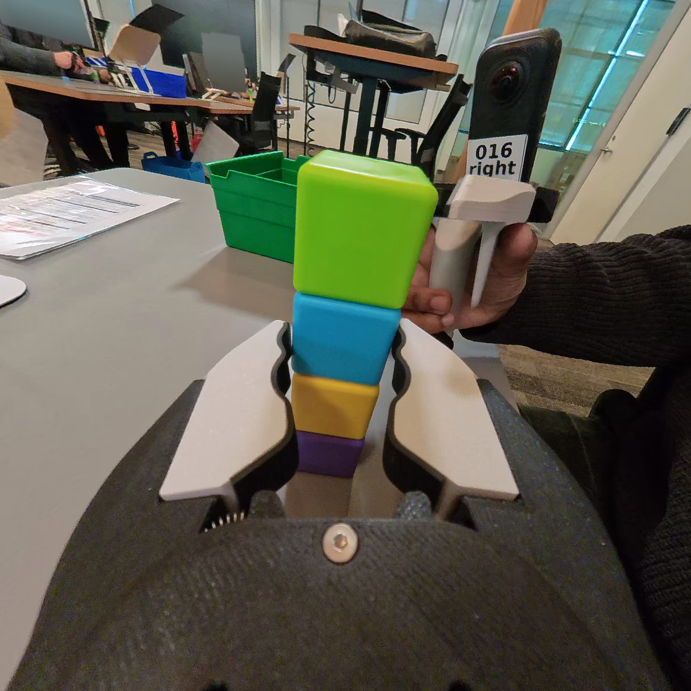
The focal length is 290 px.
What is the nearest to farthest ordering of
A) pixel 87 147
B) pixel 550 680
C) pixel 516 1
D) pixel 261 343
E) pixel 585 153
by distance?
pixel 550 680, pixel 261 343, pixel 516 1, pixel 87 147, pixel 585 153

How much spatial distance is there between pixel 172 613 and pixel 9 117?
1.236 feet

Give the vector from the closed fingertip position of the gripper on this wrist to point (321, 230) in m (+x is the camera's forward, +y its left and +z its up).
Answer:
(-0.054, 0.006, 0.026)

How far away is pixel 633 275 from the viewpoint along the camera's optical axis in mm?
251

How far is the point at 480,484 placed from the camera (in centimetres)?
6.3

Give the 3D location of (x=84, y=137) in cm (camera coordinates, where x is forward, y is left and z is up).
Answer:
(211.3, 190.6, 151.5)

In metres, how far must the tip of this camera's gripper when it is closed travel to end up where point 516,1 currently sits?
3.011

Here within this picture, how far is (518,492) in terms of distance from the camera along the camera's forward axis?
0.062 metres

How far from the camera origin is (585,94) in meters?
3.900

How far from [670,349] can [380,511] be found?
0.994ft

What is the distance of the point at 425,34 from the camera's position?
4.013ft

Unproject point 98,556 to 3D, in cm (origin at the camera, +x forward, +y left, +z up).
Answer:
(5.2, 4.4, -3.8)

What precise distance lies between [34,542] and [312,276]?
0.612 ft

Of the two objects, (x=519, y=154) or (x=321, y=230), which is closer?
(x=321, y=230)

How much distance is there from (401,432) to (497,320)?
23.3 cm

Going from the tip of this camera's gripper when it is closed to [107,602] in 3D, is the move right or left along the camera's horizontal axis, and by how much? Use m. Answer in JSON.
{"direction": "left", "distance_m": 0.037}

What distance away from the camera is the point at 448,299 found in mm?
195

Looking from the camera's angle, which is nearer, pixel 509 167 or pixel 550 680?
pixel 550 680

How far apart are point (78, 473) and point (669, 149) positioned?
134.21 inches

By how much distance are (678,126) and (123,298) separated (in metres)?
3.420

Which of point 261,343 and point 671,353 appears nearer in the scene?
point 261,343

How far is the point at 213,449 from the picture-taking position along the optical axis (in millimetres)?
70

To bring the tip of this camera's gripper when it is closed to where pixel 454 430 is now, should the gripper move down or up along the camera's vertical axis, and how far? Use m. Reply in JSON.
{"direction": "down", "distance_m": 0.032}

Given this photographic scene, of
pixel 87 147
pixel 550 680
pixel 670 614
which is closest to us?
pixel 550 680

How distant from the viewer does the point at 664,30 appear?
237.7 cm

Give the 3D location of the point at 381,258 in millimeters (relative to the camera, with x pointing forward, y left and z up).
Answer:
(94, -12, 28)

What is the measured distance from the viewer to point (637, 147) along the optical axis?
2.388 meters
